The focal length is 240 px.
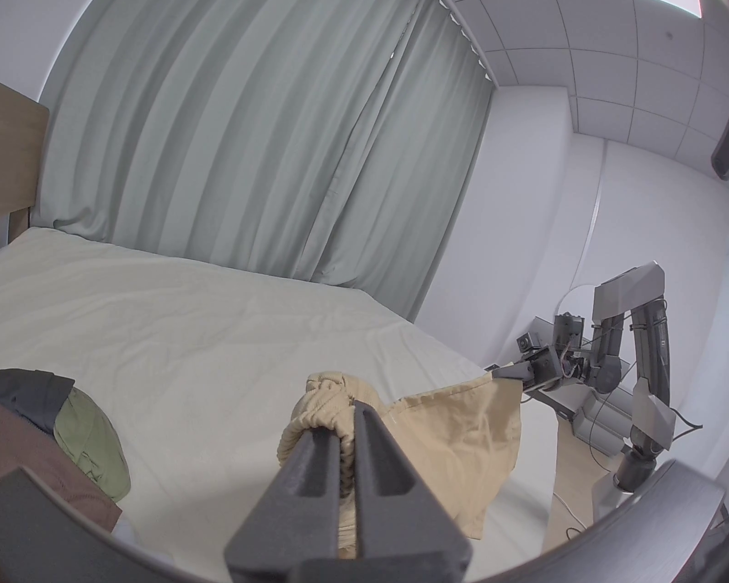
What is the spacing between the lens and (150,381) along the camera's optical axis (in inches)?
11.83

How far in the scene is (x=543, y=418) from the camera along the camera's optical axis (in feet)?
2.598

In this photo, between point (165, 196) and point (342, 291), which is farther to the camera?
point (342, 291)

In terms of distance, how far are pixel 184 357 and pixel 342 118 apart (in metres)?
1.372

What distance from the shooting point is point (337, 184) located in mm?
1276

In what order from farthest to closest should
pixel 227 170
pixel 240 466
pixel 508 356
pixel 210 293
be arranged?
pixel 508 356
pixel 227 170
pixel 210 293
pixel 240 466

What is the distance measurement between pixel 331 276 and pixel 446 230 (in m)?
1.296

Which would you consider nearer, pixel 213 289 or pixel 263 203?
pixel 213 289

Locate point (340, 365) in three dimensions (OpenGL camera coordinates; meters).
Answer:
(-0.066, -0.211, -0.662)

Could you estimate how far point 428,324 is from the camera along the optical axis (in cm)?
229.4

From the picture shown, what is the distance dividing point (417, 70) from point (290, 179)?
123.2cm

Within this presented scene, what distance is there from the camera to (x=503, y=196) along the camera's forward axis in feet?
6.353

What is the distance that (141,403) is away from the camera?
256 mm

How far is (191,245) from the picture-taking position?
0.936 m

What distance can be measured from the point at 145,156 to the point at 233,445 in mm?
1095

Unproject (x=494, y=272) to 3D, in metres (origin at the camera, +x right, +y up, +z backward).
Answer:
(1.170, 0.166, -2.005)

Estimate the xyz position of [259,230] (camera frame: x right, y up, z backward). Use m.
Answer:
(-0.534, 0.309, -1.115)

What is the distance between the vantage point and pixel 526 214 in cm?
184.5

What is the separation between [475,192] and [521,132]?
79.8 centimetres

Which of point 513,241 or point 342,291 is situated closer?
point 342,291

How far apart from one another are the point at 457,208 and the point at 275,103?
71.65 inches

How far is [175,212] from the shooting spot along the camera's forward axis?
80.9cm

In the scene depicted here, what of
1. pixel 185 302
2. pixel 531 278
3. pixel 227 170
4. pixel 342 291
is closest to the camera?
pixel 185 302
